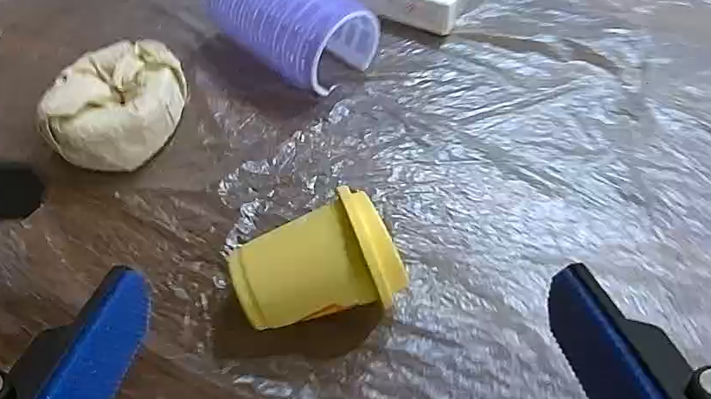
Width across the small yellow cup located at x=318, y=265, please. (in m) approx. 0.030 metres
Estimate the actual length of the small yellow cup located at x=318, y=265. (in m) approx. 0.047 metres
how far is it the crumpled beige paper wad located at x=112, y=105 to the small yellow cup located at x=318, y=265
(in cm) approx. 10.5 centimetres
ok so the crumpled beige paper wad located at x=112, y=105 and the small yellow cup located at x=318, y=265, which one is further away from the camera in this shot the crumpled beige paper wad
